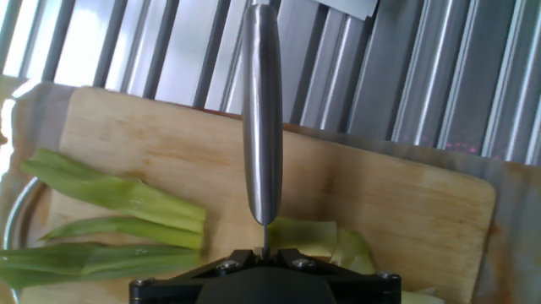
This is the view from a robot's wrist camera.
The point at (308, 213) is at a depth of 294 millimetres.
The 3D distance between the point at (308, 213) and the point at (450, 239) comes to 113 millimetres.
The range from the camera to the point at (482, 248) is 303 millimetres.
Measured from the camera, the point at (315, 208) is 295 millimetres away.
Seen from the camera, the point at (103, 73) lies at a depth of 307 millimetres.
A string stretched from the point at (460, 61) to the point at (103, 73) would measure 294 millimetres.
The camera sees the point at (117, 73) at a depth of 308 millimetres.
